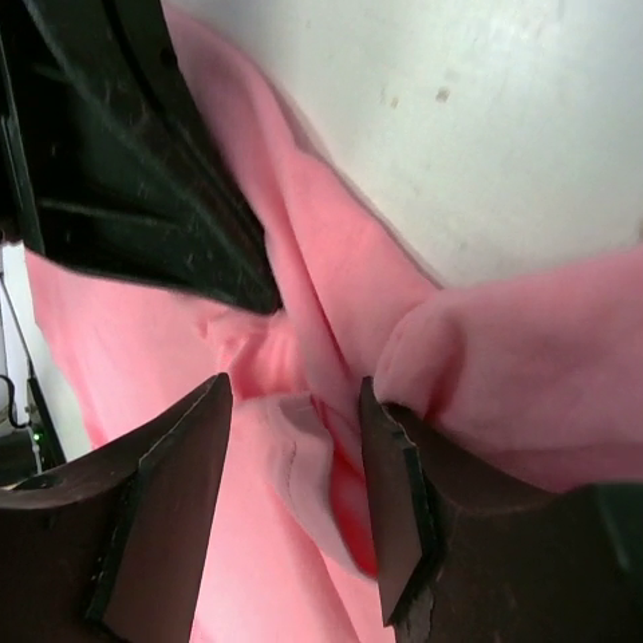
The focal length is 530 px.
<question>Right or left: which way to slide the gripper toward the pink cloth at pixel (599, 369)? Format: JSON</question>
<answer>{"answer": "right"}</answer>
